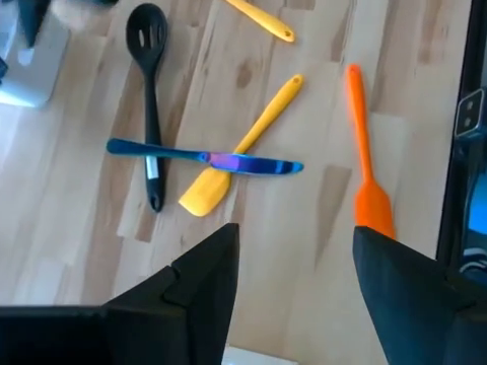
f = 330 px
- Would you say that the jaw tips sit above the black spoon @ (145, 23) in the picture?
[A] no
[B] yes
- [A]
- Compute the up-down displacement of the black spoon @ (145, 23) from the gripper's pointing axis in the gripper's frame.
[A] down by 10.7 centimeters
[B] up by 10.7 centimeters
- [B]
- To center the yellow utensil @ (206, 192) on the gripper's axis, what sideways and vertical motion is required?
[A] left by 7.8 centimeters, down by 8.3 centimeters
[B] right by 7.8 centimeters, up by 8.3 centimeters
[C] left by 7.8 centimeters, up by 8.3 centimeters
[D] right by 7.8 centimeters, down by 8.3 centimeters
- [A]
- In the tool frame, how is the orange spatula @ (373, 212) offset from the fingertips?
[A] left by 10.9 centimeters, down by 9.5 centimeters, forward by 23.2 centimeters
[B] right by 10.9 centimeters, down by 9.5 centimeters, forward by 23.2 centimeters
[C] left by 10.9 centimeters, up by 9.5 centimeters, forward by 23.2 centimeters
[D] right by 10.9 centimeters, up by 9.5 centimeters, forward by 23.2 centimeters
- [B]
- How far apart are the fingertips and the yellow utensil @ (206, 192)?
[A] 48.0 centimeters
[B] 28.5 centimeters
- [B]
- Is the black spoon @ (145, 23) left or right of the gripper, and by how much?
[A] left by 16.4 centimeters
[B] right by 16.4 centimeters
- [A]
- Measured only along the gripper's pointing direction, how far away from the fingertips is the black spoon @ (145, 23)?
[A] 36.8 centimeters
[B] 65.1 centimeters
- [A]
